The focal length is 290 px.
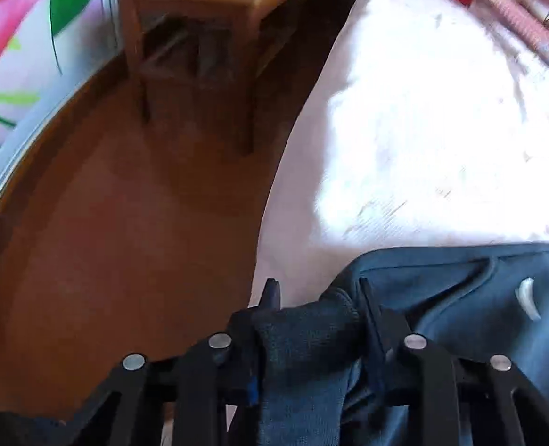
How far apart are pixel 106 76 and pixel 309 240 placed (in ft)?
3.482

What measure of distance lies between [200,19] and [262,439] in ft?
2.034

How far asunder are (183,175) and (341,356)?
28.70 inches

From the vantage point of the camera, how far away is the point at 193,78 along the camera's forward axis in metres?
0.643

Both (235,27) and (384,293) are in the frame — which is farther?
(235,27)

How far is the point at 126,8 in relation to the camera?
45.2 centimetres

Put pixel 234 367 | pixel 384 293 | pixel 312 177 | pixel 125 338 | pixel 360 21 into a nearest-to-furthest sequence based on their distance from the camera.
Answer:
pixel 234 367, pixel 384 293, pixel 312 177, pixel 360 21, pixel 125 338

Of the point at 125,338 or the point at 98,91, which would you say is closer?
the point at 125,338

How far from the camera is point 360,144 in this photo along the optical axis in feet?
0.591

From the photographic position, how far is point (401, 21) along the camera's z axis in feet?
1.122

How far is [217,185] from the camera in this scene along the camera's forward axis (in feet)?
2.445

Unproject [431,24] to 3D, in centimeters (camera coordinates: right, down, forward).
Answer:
(27.0, -36.2, 37.5)

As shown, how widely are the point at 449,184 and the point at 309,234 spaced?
0.371 feet

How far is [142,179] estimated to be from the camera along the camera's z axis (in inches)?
28.76

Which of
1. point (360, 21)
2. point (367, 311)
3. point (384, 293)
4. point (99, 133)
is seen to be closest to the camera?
point (367, 311)

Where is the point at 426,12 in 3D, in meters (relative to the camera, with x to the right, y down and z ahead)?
(0.295, -0.438, 0.418)

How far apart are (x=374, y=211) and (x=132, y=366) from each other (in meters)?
0.138

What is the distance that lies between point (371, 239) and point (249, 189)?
61.9 centimetres

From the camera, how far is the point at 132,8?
0.454m

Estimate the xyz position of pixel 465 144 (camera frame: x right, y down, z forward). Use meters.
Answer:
(0.160, -0.067, 0.200)

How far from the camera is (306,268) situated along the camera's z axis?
0.442ft

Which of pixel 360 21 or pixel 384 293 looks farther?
pixel 360 21

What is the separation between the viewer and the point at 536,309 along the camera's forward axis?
0.123 metres
